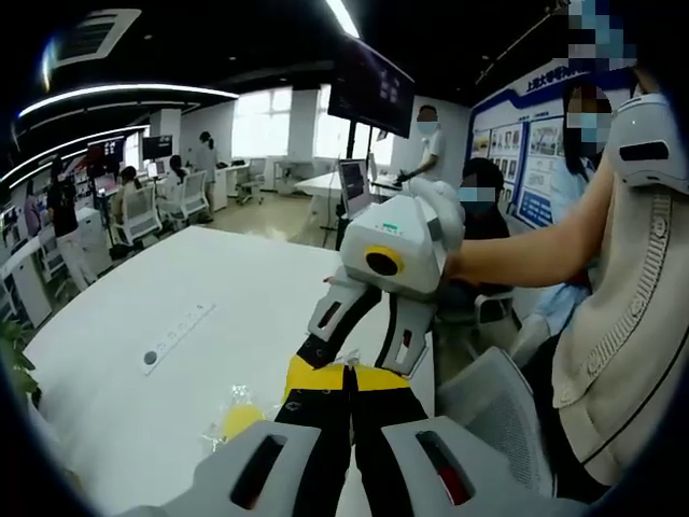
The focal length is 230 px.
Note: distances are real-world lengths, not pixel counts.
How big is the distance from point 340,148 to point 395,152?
1184mm

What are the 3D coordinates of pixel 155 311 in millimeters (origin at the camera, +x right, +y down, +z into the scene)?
(-542, 150, 457)

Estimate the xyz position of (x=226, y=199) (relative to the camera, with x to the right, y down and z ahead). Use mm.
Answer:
(-2368, -1139, 3886)

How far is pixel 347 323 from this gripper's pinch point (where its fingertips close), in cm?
5.8

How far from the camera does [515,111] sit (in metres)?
1.721

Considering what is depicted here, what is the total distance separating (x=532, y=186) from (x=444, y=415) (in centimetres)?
222.9

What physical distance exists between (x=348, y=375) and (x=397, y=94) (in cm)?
114.0

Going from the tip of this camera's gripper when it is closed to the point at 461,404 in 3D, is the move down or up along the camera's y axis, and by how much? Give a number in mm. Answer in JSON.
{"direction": "down", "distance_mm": 204}

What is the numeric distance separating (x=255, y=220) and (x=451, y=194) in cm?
365.0

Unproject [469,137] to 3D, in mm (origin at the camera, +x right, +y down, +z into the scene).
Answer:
(2338, -2332, 3496)

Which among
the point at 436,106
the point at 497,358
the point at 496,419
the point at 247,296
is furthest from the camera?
the point at 436,106

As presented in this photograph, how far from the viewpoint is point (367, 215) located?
0.146 metres

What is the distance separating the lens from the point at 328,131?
4.396 metres

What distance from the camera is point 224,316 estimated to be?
1.666 feet

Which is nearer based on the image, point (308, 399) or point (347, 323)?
point (308, 399)

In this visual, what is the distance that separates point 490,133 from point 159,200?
4.773 meters

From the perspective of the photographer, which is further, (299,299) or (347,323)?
(299,299)

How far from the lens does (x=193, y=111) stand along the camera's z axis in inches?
169.31

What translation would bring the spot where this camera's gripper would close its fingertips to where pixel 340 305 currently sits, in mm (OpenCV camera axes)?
(-4, -13, 57)

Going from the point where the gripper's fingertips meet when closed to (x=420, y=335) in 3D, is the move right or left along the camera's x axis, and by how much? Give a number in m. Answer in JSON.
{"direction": "right", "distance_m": 0.057}

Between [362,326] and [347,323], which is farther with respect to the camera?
[362,326]

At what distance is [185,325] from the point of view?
446 mm

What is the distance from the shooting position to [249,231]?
9.785 ft

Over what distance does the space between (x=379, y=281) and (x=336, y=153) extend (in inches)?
195.92

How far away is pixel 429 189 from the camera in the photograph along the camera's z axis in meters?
0.149

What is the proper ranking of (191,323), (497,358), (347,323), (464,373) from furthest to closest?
(191,323), (464,373), (497,358), (347,323)

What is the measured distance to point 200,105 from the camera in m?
4.188
